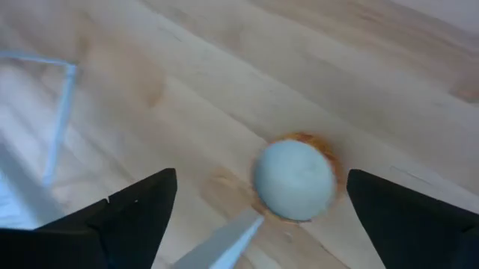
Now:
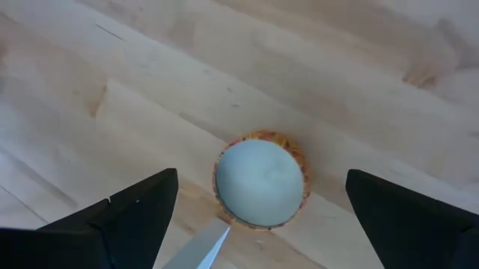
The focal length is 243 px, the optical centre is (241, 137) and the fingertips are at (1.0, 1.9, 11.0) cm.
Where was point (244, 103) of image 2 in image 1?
[285, 105]
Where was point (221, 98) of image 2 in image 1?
[264, 99]
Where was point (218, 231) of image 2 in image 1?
[248, 222]
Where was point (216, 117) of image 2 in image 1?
[258, 116]
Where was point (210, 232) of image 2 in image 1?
[240, 222]
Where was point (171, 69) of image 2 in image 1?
[221, 71]
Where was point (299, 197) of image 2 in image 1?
[326, 197]
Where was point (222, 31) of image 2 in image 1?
[270, 37]
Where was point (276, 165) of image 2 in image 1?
[310, 166]
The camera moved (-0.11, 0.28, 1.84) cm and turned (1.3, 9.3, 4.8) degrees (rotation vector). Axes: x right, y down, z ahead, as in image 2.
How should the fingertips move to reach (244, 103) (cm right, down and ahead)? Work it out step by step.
Same point in image 1: (285, 105)
Lens distortion: small
Without the rotation = (285, 105) rotated by (-1.3, -9.3, -4.8) degrees = (243, 109)
Disparity in y = 109 - 103 = 6 px, too small to triangulate
Estimated depth ≈ 18.6 cm
Right of the camera = (x - centre x) × depth / focal length = (244 - 241) × 18.6 / 243 = 0.2 cm
Down from the camera = (y - centre y) × depth / focal length = (103 - 137) × 18.6 / 243 = -2.6 cm
Offset = (right, down, depth) - fingertips = (0.2, -2.6, 18.6) - (1.0, 1.9, 11.0) = (-0.8, -4.5, 7.6) cm
If I closed now, would that point be between the fingertips? no
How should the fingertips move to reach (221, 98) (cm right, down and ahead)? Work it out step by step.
Same point in image 1: (264, 99)
Lens distortion: small
Without the rotation = (264, 99) rotated by (-1.3, -9.3, -4.8) degrees = (221, 105)
Disparity in y = 105 - 98 = 7 px, too small to triangulate
Estimated depth ≈ 19.1 cm
Right of the camera = (x - centre x) × depth / focal length = (221 - 241) × 19.1 / 243 = -1.6 cm
Down from the camera = (y - centre y) × depth / focal length = (98 - 137) × 19.1 / 243 = -3.1 cm
Offset = (right, down, depth) - fingertips = (-1.6, -3.1, 19.1) - (1.0, 1.9, 11.0) = (-2.6, -5.0, 8.1) cm
If I closed now, would that point be between the fingertips? no
